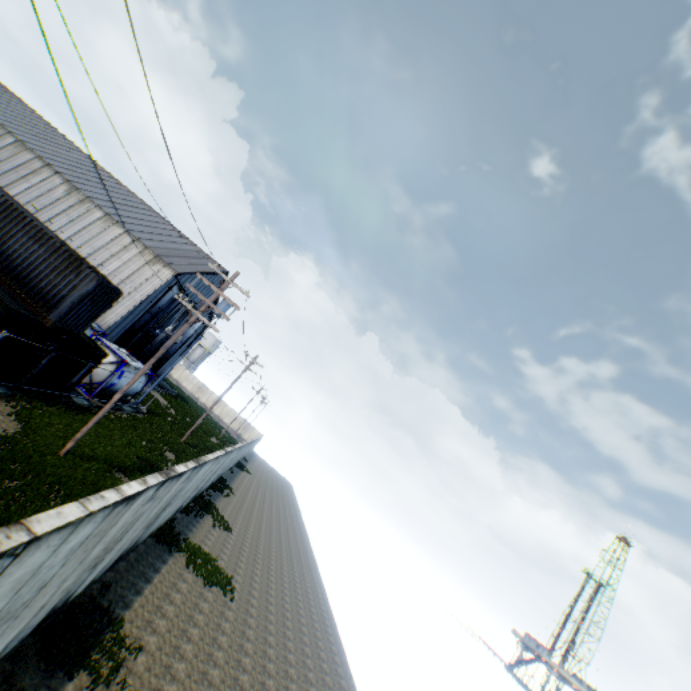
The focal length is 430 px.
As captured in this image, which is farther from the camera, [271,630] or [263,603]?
[263,603]

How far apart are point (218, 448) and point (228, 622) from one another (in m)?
35.9

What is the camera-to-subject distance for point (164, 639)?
1189 cm

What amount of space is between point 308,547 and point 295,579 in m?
14.1

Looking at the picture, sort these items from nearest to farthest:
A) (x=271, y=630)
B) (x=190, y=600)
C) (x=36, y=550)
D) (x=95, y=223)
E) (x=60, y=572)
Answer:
1. (x=36, y=550)
2. (x=60, y=572)
3. (x=190, y=600)
4. (x=271, y=630)
5. (x=95, y=223)

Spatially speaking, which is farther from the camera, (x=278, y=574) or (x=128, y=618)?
(x=278, y=574)

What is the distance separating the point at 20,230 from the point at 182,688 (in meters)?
18.2

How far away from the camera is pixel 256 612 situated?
18.3 meters

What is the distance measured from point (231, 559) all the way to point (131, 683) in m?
12.7

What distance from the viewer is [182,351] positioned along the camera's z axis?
214 ft

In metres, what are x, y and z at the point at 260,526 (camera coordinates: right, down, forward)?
(-6.40, 13.43, 33.09)

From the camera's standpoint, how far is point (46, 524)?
14.0 feet

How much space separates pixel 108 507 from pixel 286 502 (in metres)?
54.9

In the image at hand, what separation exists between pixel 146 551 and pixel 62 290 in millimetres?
11065

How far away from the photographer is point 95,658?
9.06 metres

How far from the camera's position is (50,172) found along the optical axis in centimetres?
4343

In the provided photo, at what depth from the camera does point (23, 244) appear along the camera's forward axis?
17720 millimetres

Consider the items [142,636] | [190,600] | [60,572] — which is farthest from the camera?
[190,600]

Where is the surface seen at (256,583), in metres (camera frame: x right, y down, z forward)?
(-4.29, 11.34, 21.38)

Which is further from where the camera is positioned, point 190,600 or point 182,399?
point 182,399

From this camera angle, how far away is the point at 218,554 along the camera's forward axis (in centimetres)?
2070

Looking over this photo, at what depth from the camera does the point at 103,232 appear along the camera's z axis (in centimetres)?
4288

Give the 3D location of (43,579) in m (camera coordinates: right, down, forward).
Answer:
(-3.88, 2.98, 5.60)
